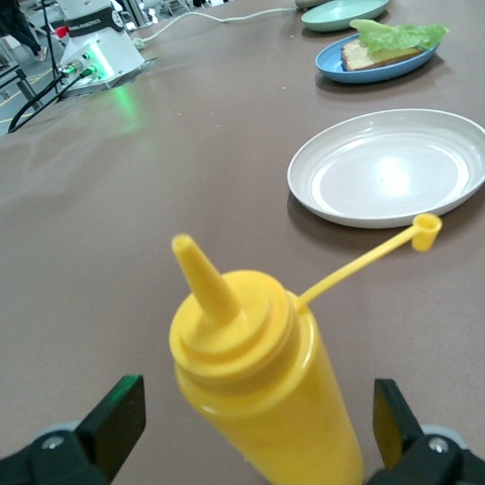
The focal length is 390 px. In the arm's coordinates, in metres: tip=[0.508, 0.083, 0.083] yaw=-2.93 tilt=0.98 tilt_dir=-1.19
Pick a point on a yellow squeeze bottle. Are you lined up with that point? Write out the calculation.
Yellow squeeze bottle: at (256, 371)
Spot straight below the gripper: (307, 461)
Gap right in the picture ≈ 0.016 m (as if seen from straight overhead; perspective puts the point's pixel left of the landing spot)
Gap up in the picture ≈ -0.028 m (as if seen from straight overhead; perspective puts the point's pixel above the landing spot)
Picture right, in the arm's axes = (cos(yaw), sin(yaw)) = (cos(-2.93), sin(-2.93)) = (-0.978, -0.210)
Picture up, in the arm's axes = (-sin(yaw), cos(yaw)) = (0.210, -0.978)
Move = gap right × picture right + gap up × picture up = 0.016 × (-0.978, -0.210) + (-0.028) × (0.210, -0.978) = (-0.022, 0.024) m
Target = tip + move = (0.508, 0.083) + (-0.022, 0.024) = (0.486, 0.107) m
Length of the move = √((-0.022)² + 0.024²) = 0.033 m
Lined up (within 0.02 m)? 0.033 ≥ 0.02, so no
